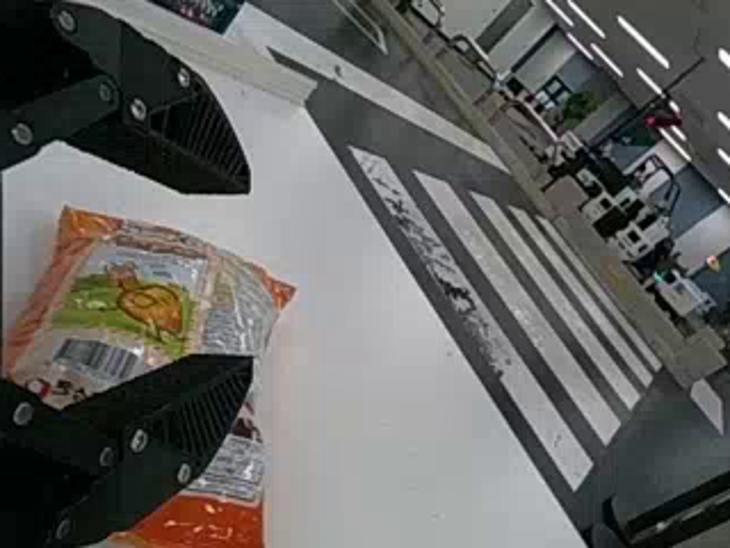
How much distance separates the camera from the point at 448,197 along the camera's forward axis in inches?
151.25

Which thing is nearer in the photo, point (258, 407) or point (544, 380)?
point (258, 407)

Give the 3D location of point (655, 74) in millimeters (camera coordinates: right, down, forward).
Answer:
(5341, -3679, 8542)

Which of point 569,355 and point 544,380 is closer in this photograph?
point 544,380

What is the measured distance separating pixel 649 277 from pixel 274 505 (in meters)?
9.40

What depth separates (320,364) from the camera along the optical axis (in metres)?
0.45

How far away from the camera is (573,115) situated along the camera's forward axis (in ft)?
41.09

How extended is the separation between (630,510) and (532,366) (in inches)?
34.93

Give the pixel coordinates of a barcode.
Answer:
(96,357)

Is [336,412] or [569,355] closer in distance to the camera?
[336,412]

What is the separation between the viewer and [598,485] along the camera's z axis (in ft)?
7.93

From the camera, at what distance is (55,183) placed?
0.40m

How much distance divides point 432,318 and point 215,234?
11.85 inches

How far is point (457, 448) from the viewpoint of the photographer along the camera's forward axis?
504 mm

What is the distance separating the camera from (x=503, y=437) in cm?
57.4

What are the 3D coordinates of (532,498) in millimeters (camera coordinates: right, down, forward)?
(186, 250, 533)

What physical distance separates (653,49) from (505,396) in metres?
7.60

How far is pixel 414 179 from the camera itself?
3.52 metres
